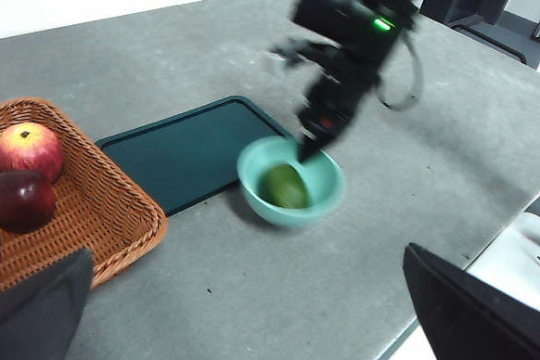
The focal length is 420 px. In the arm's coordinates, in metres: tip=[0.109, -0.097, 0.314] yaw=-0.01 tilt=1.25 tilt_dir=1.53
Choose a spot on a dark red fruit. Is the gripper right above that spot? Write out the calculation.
Dark red fruit: pixel (19, 200)
Where the gripper would land: below the picture
Offset right in the picture ≈ -0.211 m
Offset up in the picture ≈ 0.225 m
Picture right, in the arm's axes = (cos(yaw), sin(yaw)) = (cos(-0.01), sin(-0.01)) = (1.000, -0.010)
Picture up, in the arm's axes = (-sin(yaw), cos(yaw)) = (0.010, 1.000)
Move = offset right × picture right + offset up × picture up = -0.211 × (1.000, -0.010) + 0.225 × (0.010, 1.000) = (-0.209, 0.227) m
Goal = tip + move = (0.109, -0.097) + (-0.209, 0.227) = (-0.100, 0.130) m
Distance to move = √((-0.209)² + 0.227²) = 0.309 m
Lined up (within 0.02 m)? 0.309 ≥ 0.02, so no
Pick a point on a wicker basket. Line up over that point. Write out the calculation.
Wicker basket: pixel (85, 221)
Where the gripper would land: below the picture
Offset right in the picture ≈ -0.159 m
Offset up in the picture ≈ 0.245 m
Picture right, in the arm's axes = (cos(yaw), sin(yaw)) = (cos(-0.01), sin(-0.01)) = (1.000, -0.010)
Picture up, in the arm's axes = (-sin(yaw), cos(yaw)) = (0.010, 1.000)
Move = offset right × picture right + offset up × picture up = -0.159 × (1.000, -0.010) + 0.245 × (0.010, 1.000) = (-0.157, 0.247) m
Goal = tip + move = (0.109, -0.097) + (-0.157, 0.247) = (-0.048, 0.150) m
Distance to move = √((-0.157)² + 0.247²) = 0.293 m
Already lined up (within 0.02 m)? 0.293 ≥ 0.02, so no
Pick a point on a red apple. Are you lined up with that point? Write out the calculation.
Red apple: pixel (30, 149)
Where the gripper would land: below the picture
Offset right in the picture ≈ -0.220 m
Offset up in the picture ≈ 0.284 m
Picture right, in the arm's axes = (cos(yaw), sin(yaw)) = (cos(-0.01), sin(-0.01)) = (1.000, -0.010)
Picture up, in the arm's axes = (-sin(yaw), cos(yaw)) = (0.010, 1.000)
Move = offset right × picture right + offset up × picture up = -0.220 × (1.000, -0.010) + 0.284 × (0.010, 1.000) = (-0.217, 0.286) m
Goal = tip + move = (0.109, -0.097) + (-0.217, 0.286) = (-0.108, 0.189) m
Distance to move = √((-0.217)² + 0.286²) = 0.359 m
Lined up (within 0.02 m)? 0.359 ≥ 0.02, so no
